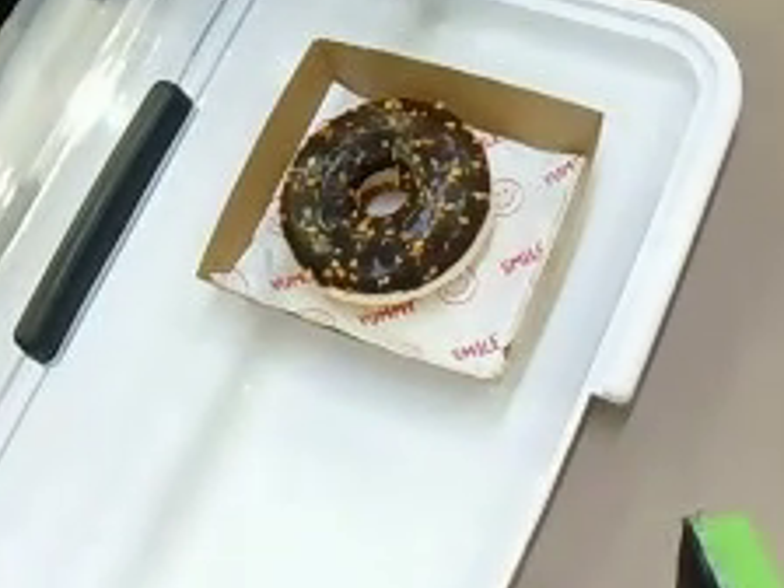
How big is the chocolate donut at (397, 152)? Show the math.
Physical size: about 9.0 cm
Edge pixels: (281, 199), (488, 199)
Size in pixels = 488 - 281 = 207 px
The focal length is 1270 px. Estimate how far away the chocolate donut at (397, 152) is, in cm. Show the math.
Depth = focal length * physical size / size in pixels = 1270 * 9.0 / 207 = 55.2 cm
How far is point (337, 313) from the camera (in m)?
0.527
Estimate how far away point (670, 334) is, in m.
0.513
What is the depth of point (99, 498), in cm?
53.1
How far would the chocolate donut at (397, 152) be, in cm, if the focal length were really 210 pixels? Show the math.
Depth = focal length * physical size / size in pixels = 210 * 9.0 / 207 = 9.1 cm
